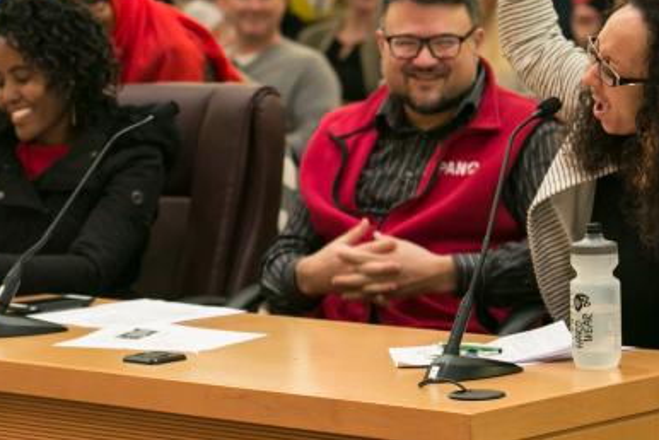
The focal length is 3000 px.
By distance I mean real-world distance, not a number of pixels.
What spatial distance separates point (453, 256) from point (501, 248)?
0.29 ft

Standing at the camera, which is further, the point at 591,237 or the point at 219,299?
the point at 219,299

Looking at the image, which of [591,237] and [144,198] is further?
[144,198]

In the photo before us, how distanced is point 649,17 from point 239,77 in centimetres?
340

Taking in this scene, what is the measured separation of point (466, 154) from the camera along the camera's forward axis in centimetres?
576

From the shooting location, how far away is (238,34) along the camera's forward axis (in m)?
9.65

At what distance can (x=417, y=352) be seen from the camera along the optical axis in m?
4.30

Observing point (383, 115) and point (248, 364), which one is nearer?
point (248, 364)

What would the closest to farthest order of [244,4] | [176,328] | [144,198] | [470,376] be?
[470,376] → [176,328] → [144,198] → [244,4]

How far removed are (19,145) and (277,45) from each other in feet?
11.1

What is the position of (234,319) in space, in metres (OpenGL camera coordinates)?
(-0.16, -0.17, -5.05)

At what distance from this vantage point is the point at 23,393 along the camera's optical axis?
4.40 m

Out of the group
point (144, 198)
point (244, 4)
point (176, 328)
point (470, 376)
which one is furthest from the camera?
point (244, 4)

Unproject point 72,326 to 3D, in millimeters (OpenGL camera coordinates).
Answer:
(-425, -176, -4956)

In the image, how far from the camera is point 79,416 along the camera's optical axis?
4.37 metres

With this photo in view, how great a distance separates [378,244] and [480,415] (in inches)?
75.8

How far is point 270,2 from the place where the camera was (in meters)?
9.58

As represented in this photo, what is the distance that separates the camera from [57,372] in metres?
4.32

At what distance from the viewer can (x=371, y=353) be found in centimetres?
438

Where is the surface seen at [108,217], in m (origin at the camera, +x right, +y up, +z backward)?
(-0.43, 0.00, -5.83)

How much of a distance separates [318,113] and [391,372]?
16.4ft

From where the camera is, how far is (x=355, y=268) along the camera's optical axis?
552 centimetres

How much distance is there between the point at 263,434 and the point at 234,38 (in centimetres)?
594
